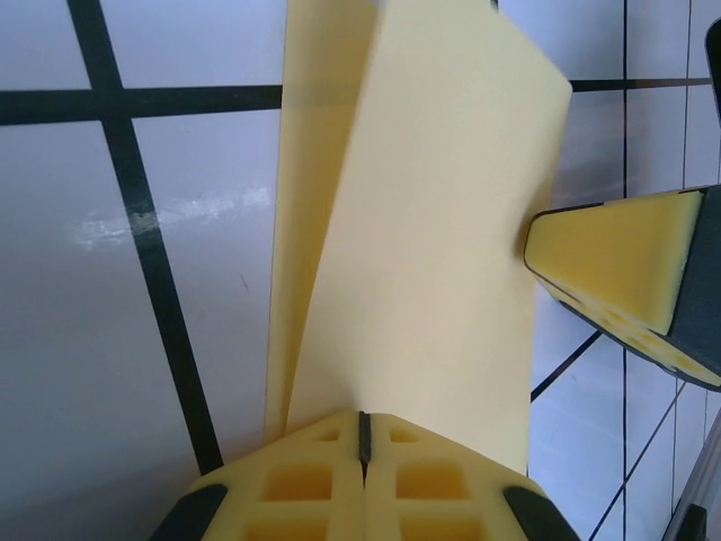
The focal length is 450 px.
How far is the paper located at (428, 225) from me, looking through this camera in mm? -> I'd say 106 mm.
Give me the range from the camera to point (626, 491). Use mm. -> The camera is 240 mm from point (626, 491).
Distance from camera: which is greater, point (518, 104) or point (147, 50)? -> It would be point (518, 104).
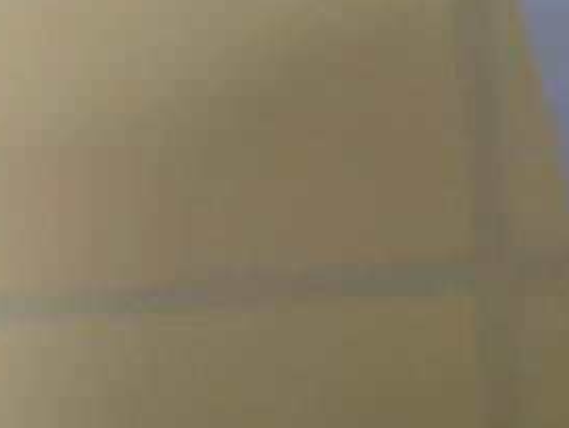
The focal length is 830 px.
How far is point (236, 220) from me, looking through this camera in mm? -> I'd say 103 mm.
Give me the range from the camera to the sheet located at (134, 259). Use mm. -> The camera is 107 mm from the sheet located at (134, 259).
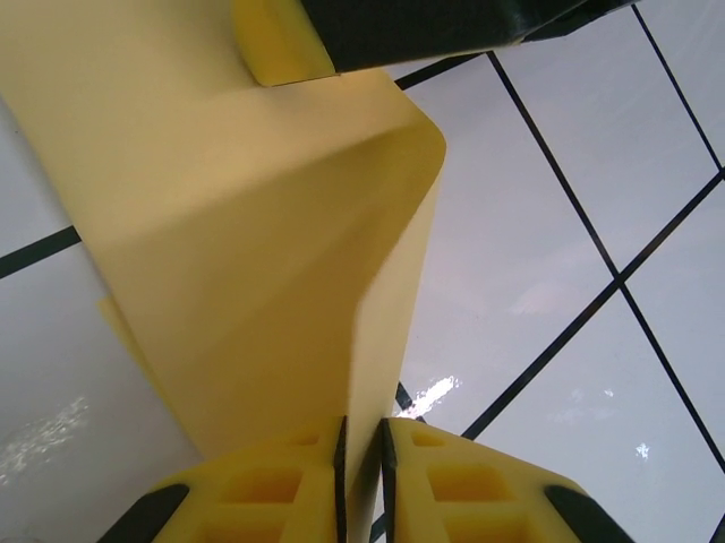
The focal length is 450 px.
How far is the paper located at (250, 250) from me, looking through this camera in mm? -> I'd say 112 mm.
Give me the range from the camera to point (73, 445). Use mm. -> The camera is 92 mm from point (73, 445).
